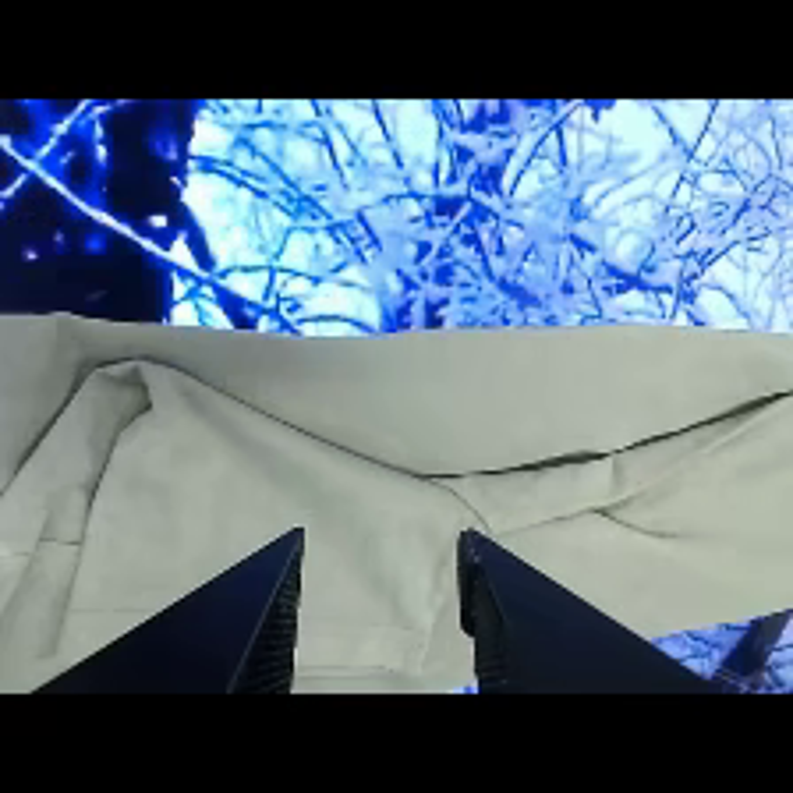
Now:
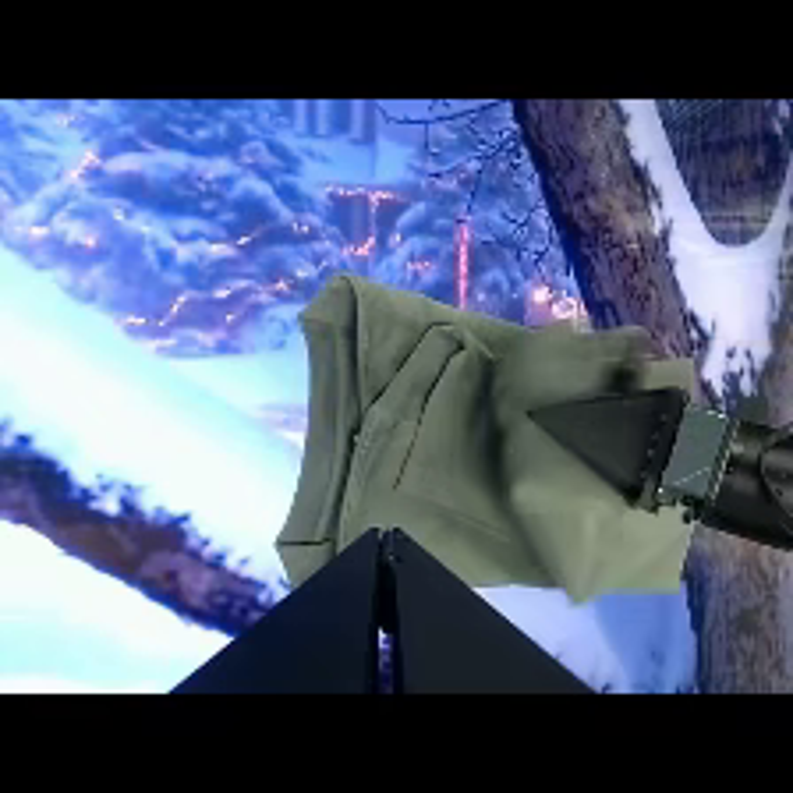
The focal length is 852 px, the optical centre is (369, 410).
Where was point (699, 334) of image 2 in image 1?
out of view
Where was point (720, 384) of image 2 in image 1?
out of view
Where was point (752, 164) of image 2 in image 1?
out of view
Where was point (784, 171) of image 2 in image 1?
out of view
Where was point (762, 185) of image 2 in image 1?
out of view
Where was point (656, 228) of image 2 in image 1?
out of view
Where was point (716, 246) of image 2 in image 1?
out of view
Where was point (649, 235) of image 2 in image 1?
out of view
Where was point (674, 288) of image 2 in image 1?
out of view
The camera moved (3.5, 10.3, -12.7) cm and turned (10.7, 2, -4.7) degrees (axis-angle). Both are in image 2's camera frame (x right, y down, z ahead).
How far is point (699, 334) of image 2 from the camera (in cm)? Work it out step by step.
Same point in image 1: out of view, so can't triangulate
Depth by eye ≈ 69.8 cm
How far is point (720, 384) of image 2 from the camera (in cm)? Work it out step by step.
Same point in image 1: out of view, so can't triangulate
Depth by eye ≈ 71.1 cm
